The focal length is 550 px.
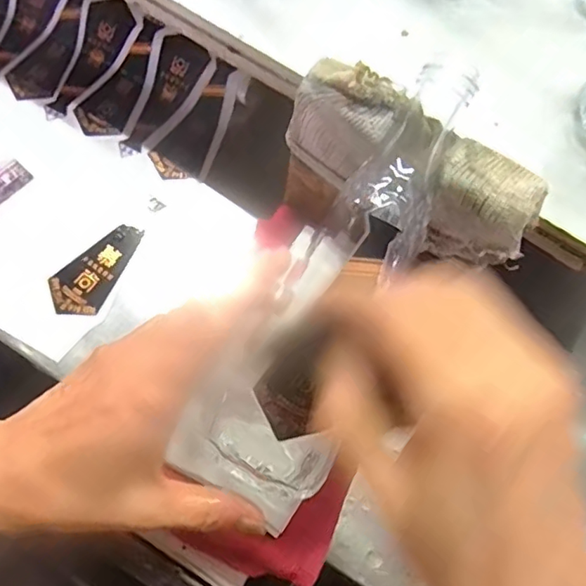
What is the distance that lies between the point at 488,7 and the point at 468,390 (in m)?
0.255

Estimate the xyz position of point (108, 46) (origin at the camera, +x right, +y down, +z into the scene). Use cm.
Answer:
(-14.1, -18.9, 41.8)

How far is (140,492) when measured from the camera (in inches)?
9.13

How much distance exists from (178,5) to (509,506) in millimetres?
291

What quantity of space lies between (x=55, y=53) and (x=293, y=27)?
21.7 cm

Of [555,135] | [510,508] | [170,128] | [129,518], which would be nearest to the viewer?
[510,508]

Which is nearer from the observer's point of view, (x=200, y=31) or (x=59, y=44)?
(x=200, y=31)

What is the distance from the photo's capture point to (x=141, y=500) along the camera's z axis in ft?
0.762

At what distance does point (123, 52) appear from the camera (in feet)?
1.369

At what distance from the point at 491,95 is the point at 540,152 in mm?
42

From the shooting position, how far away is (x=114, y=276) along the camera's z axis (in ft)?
1.198

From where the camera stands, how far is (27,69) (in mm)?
416

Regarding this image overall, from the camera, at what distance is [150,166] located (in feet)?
1.289

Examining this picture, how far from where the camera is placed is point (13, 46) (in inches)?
16.65

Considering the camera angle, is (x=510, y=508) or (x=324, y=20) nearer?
(x=510, y=508)

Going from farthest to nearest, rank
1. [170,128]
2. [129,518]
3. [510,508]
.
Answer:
1. [170,128]
2. [129,518]
3. [510,508]

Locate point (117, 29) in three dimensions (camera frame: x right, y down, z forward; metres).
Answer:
(-0.133, -0.200, 0.416)

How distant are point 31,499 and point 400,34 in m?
0.291

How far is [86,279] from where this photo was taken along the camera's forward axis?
1.193ft

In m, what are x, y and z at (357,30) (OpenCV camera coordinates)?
(0.035, -0.145, 0.302)

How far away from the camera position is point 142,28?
1.358 feet

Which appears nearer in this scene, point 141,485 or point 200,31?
point 141,485

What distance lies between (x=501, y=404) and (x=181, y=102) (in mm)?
346
